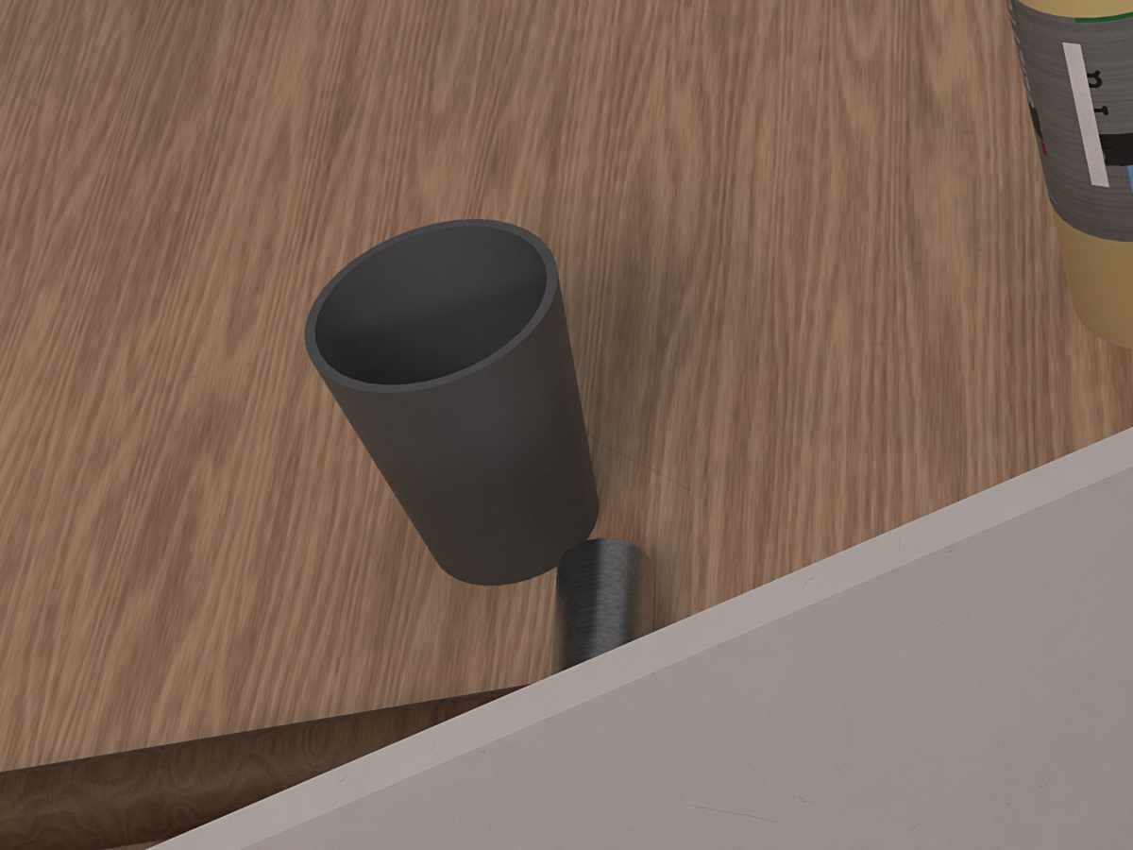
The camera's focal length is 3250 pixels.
How much distance lies between the spot at (93, 765) and the cup @ (476, 426), point to point?
135 mm
the spot at (395, 837) further from lens than the cup @ (476, 426)
Return a boolean.
False
From the camera's viewpoint, is the spot at (1094, 571) closer in than the spot at (93, 765)? Return a boolean.
True
How far from the camera would you say the spot at (1045, 173) is?
894 mm
